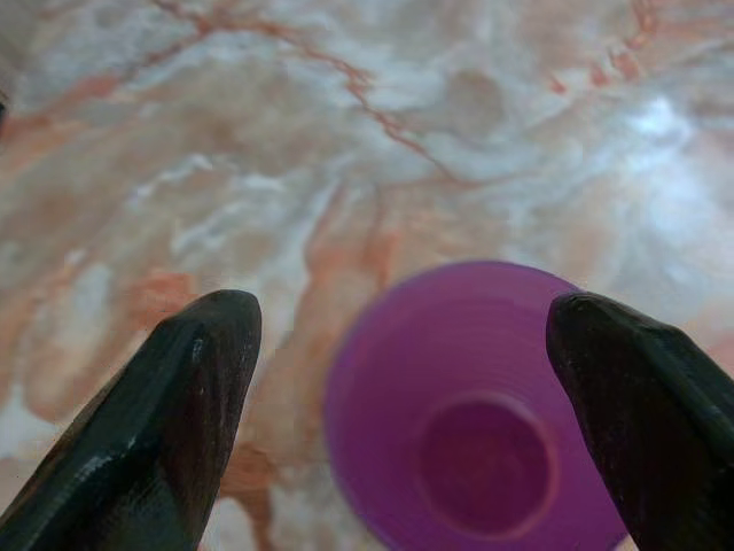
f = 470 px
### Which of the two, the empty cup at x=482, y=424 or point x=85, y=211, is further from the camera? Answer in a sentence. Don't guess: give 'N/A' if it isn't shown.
Comparing point x=85, y=211 and the empty cup at x=482, y=424, the more distant object is point x=85, y=211.

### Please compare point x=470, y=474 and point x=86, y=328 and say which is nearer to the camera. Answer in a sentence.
Looking at point x=470, y=474 and point x=86, y=328, what sits nearer the lens is point x=470, y=474.

